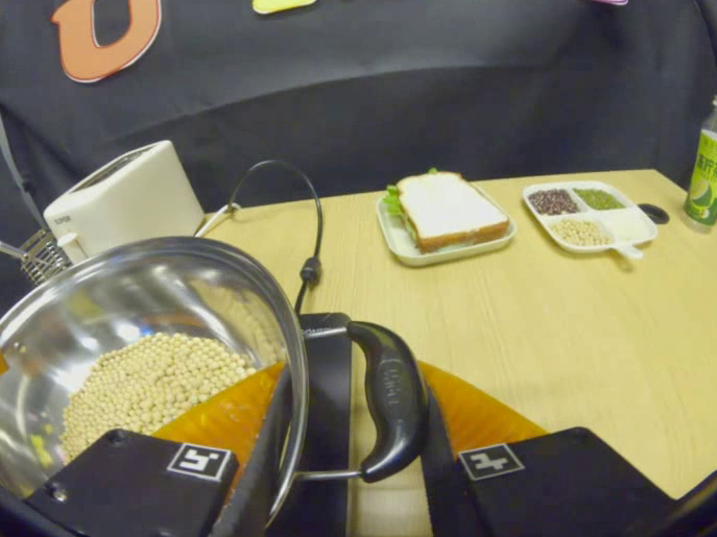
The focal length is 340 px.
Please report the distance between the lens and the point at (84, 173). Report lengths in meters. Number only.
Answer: 0.508
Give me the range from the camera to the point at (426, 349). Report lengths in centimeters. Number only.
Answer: 26.1
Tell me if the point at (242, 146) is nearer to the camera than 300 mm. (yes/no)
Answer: No.
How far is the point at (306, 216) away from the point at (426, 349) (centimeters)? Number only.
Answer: 29.0
